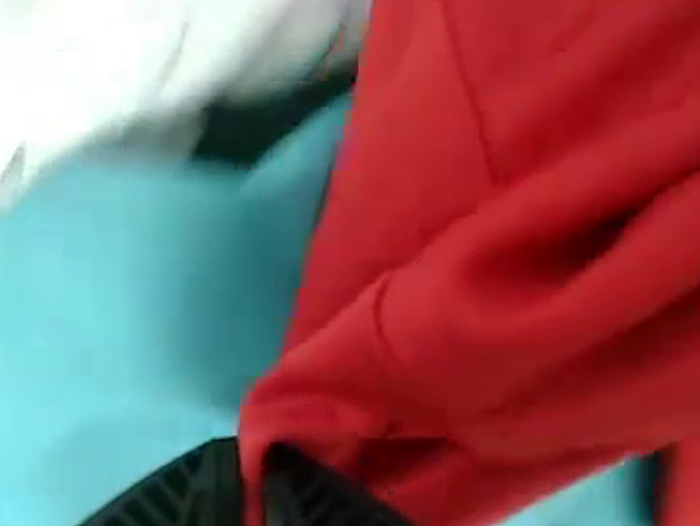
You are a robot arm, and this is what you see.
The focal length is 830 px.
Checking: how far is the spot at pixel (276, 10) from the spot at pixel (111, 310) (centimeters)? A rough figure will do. 6
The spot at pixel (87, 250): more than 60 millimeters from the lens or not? yes
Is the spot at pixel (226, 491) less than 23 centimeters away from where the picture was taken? yes
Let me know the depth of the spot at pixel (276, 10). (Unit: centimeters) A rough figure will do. 16
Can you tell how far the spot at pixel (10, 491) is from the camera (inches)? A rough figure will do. 6
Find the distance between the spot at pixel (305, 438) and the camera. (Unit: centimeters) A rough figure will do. 14
